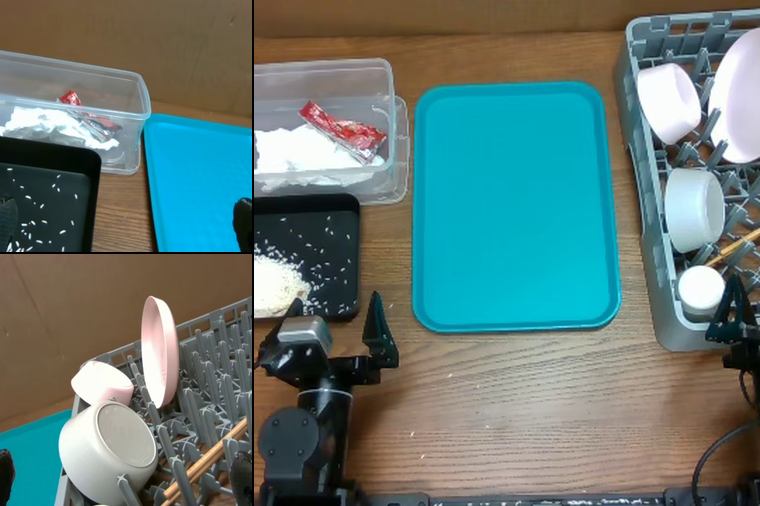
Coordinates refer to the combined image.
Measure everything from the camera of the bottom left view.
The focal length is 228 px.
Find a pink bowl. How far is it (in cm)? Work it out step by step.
Position in the image: (102, 384)
Opposite edges: (76, 373), (129, 399)
Size in pixels = √((129 - 76)² + (399 - 373)²) = 59 px
Actual size ≈ 10.6 cm
Depth = focal length × actual size / size in pixels = 228 × 10.6 / 59 = 41.0 cm
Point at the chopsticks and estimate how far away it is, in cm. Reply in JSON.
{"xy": [235, 432], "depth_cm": 26.5}
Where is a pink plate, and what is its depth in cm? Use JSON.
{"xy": [156, 348], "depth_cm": 43.1}
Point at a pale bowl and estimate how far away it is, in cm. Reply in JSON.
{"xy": [108, 443], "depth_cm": 22.5}
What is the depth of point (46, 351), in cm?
59.9
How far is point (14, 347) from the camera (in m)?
0.59
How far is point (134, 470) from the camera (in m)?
0.22
